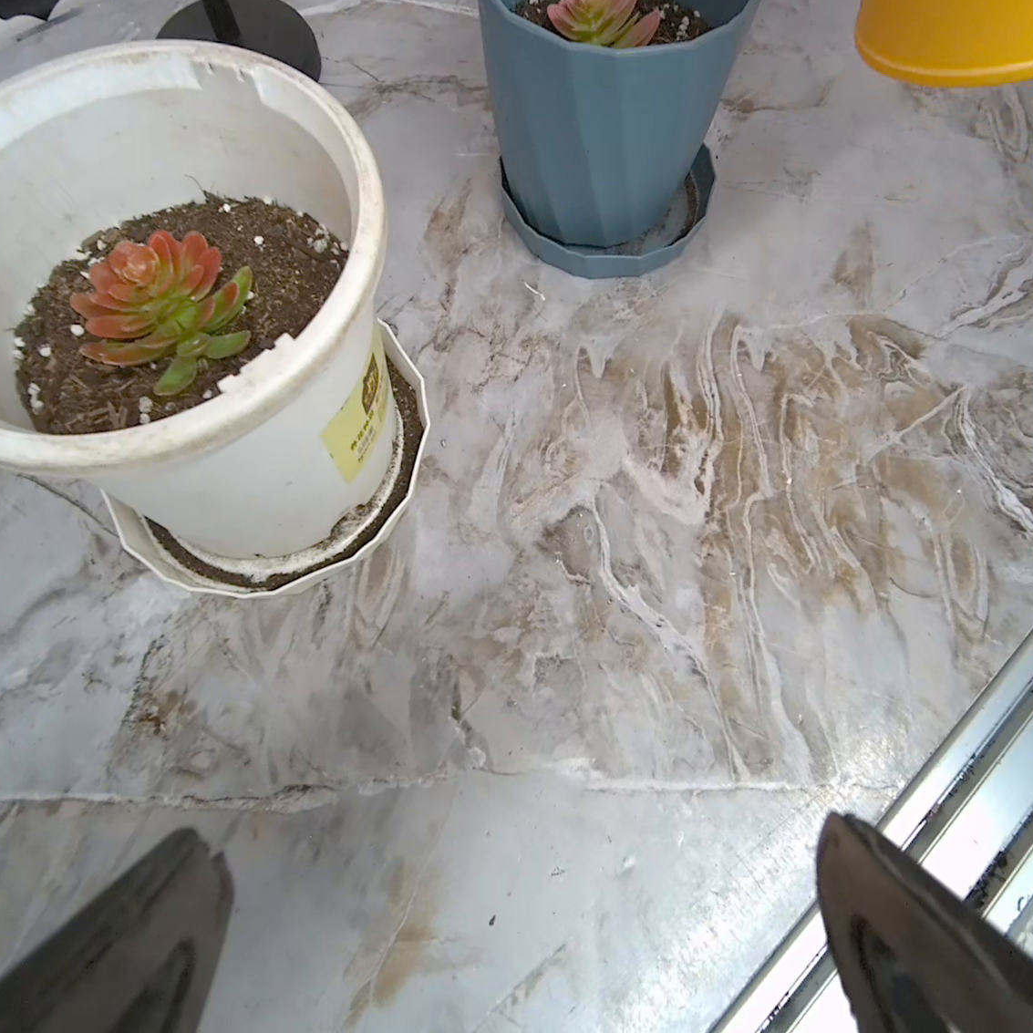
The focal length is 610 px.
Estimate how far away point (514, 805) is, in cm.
27.1
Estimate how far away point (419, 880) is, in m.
0.26
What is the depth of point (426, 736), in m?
0.28
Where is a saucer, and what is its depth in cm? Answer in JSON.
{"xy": [242, 582], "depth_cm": 29.8}
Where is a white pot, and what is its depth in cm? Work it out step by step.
Pixel: (242, 479)
Edge pixels: (69, 479), (246, 52)
Span in the image = √((246 − 69)² + (479 − 52)²) = 462 px
Physical span ≈ 16.2 cm
Distance = focal length × physical span ÷ span in the image = 610 × 16.2 ÷ 462 = 21.4 cm
